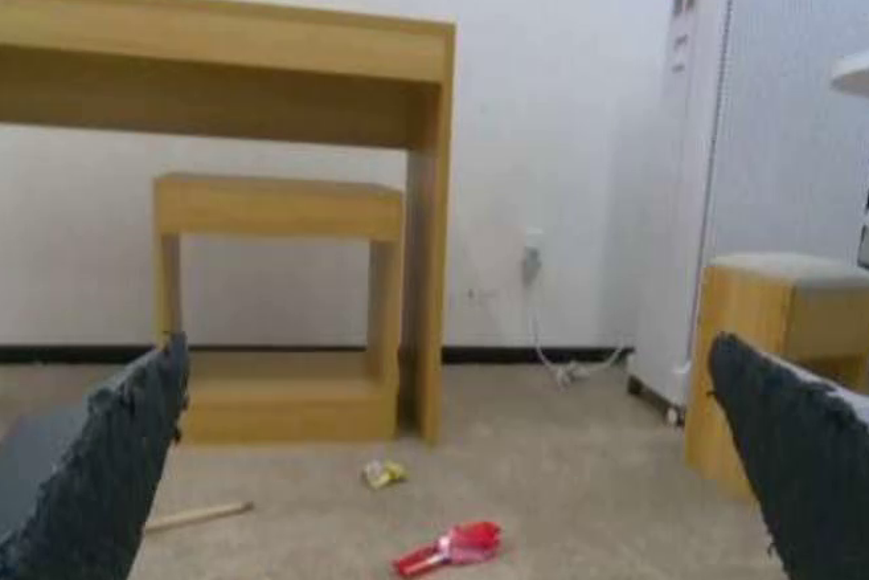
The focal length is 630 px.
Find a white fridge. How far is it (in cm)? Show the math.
Pixel: (763, 168)
Opposite edges: (656, 167), (867, 194)
Size in pixels = √((867 − 656)² + (194 − 167)²) = 213 px
Real size ≈ 60.3 cm
Distance from the camera = focal length × real size / size in pixels = 630 × 60.3 / 213 = 178.4 cm
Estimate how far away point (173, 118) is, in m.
1.722
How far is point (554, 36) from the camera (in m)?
2.207
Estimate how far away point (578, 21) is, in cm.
221.4
